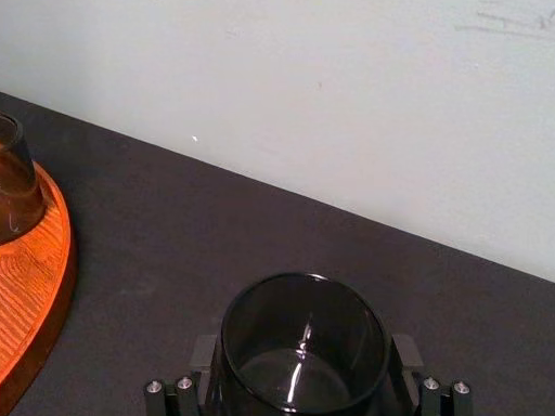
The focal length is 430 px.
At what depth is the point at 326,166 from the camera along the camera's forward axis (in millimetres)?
335

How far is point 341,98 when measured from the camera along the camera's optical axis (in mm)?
302

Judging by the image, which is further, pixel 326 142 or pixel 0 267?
pixel 326 142

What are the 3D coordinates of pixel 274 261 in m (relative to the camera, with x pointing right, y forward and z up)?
(-0.002, 0.289, -0.036)

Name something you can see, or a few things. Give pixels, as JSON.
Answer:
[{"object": "glass", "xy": [305, 347]}]

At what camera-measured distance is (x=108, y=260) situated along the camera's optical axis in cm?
27.4

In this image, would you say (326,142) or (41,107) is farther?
(41,107)

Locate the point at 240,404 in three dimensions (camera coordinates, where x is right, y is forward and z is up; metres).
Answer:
(-0.014, 0.160, -0.075)

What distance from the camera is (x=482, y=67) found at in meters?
0.255

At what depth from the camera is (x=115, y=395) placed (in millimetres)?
204

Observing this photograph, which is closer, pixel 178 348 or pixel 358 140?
pixel 178 348

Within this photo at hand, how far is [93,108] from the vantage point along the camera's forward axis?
0.407m

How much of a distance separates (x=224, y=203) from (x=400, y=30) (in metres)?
0.173

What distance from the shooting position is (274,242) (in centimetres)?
30.5

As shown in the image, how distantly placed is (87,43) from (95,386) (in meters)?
0.289

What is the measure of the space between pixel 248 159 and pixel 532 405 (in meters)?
0.260

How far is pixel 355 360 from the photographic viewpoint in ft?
0.642

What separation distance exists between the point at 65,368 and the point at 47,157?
213 millimetres
